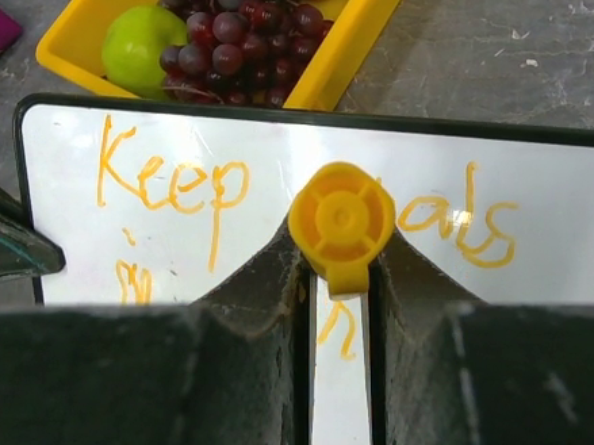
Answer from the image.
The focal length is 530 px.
Report the depth value at the whiteboard @ (157,196). Give it in inches.
9.6

how wide would u say the yellow-orange cap @ (341,214) is
Give it in inches.
0.7

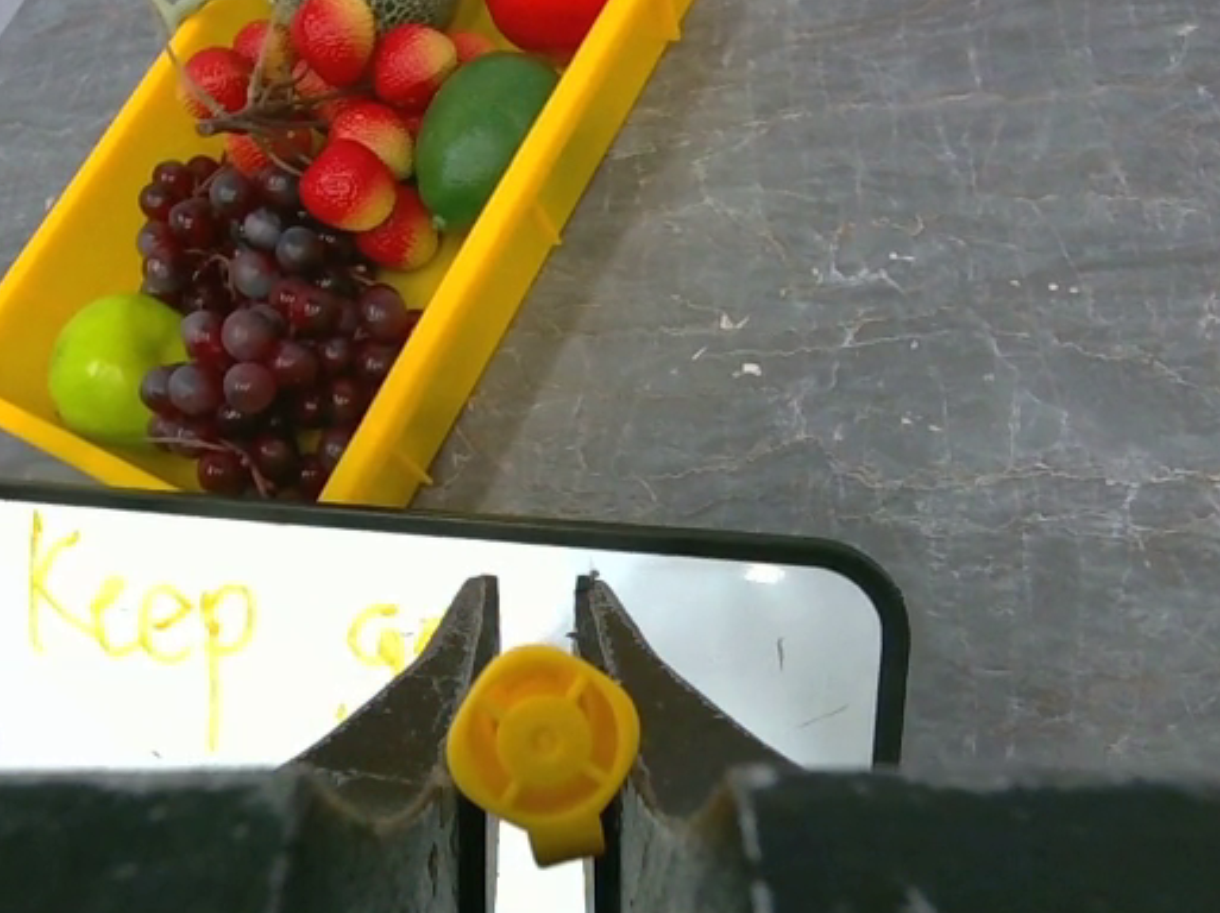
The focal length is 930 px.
Report the depth value at the yellow marker @ (543,740). Give it in inches.
3.2

how wide would u say the yellow marker @ (543,740) is
Give it in inches.
0.6

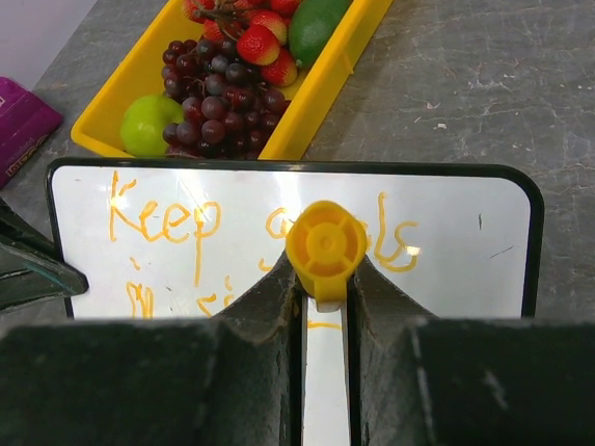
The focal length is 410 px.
Report the depth value at the yellow tray @ (135,79). Give it in inches.
17.8

